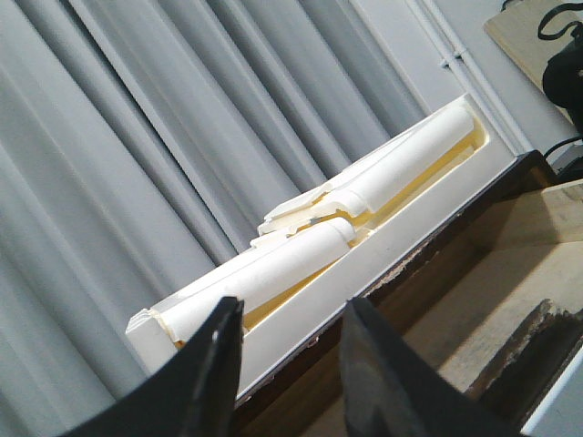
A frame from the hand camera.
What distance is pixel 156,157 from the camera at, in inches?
31.0in
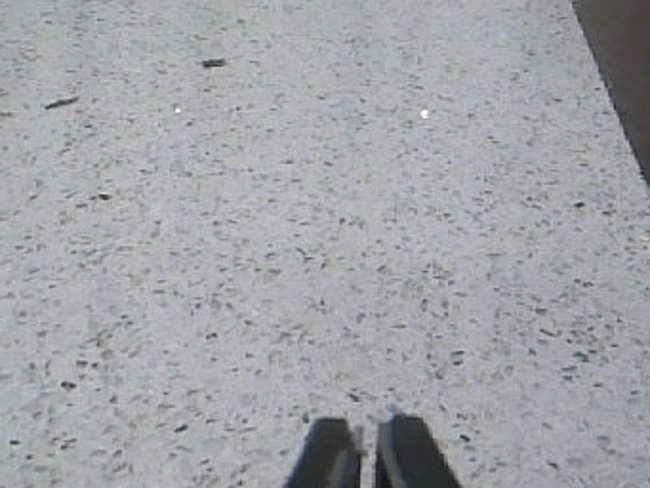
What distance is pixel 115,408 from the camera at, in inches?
7.5in
